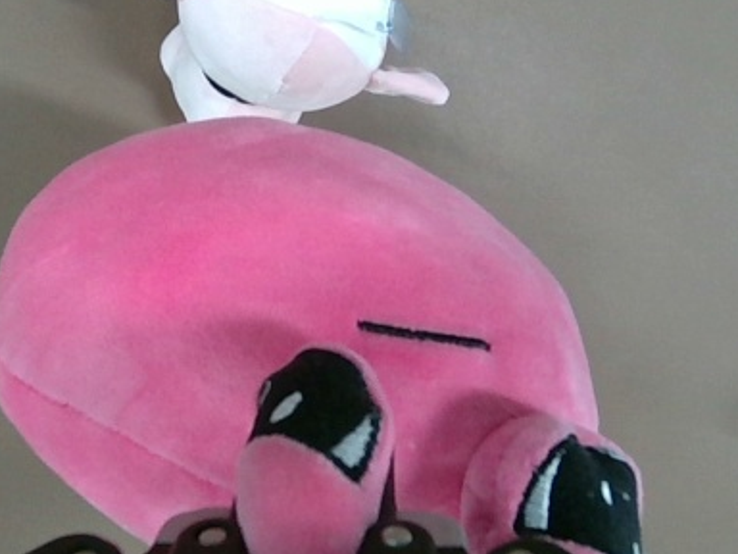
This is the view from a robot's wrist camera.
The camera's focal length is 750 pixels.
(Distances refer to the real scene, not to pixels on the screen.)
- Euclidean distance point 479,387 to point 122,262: 3.5 inches
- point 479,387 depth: 6.8 inches
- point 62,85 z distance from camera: 17.8 inches
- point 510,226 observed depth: 23.0 inches
